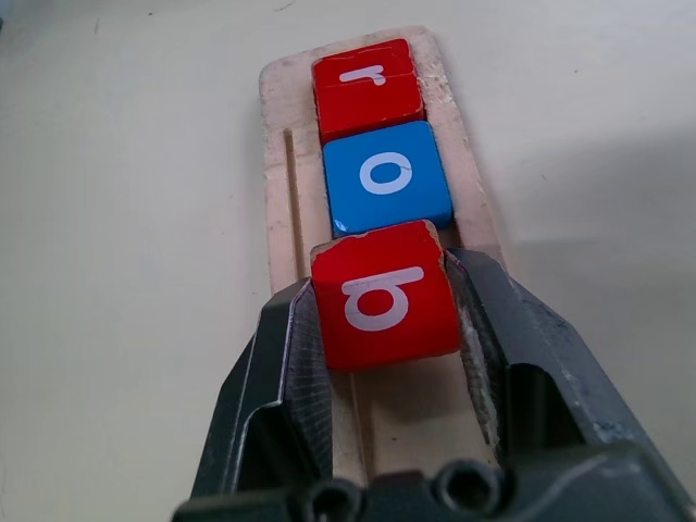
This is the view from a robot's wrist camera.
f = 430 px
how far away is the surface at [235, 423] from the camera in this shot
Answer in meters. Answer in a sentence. As far as I can tell, the surface at [235, 423] is 0.061 m from the camera.
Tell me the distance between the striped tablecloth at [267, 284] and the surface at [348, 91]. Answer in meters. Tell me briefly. I can't see the striped tablecloth here.
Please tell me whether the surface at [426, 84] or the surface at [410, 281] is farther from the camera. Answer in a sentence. Between the surface at [426, 84] and the surface at [410, 281], the more distant from the lens is the surface at [426, 84].
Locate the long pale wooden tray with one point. [286, 162]
